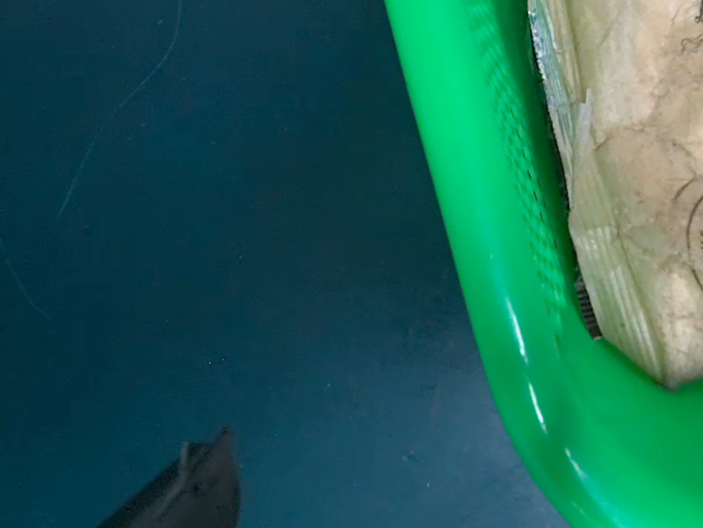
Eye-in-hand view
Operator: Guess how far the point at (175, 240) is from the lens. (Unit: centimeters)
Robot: 24.4 centimeters
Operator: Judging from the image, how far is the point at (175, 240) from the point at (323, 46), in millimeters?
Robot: 91 millimeters
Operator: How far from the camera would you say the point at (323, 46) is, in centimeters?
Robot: 22.2 centimeters
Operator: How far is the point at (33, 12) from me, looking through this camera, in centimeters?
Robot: 24.7 centimeters
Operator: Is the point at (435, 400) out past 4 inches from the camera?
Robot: yep
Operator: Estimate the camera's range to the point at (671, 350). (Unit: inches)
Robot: 6.2 inches
